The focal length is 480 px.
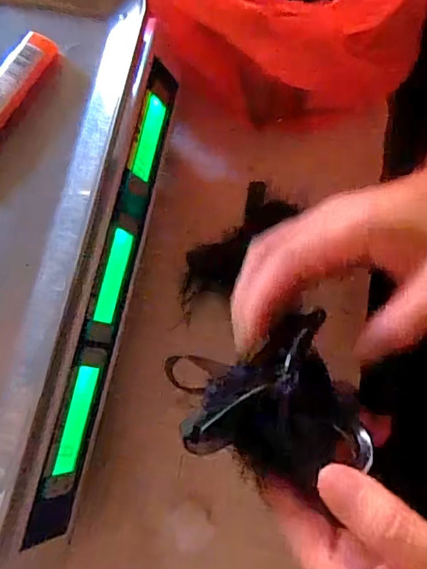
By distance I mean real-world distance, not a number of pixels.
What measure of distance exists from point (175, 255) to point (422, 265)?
17.5 cm

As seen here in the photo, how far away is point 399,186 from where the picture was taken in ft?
0.786

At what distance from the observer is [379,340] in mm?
226

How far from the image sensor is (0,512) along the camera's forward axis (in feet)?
0.802

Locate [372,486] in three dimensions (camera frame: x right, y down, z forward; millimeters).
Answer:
(58, 71, 198)

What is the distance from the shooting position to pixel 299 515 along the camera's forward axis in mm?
222

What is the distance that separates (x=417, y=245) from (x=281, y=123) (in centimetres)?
16.4

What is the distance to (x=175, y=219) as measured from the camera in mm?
355

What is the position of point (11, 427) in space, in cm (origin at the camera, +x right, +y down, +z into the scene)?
(-10.2, 6.8, 25.7)

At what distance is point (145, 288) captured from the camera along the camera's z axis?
0.342m

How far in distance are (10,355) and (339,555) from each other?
17.8cm

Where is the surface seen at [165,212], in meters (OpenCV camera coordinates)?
(-0.036, -0.056, 0.353)

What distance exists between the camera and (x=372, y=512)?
0.636ft

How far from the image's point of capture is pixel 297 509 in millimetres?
223

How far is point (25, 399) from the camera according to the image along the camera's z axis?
0.262 metres
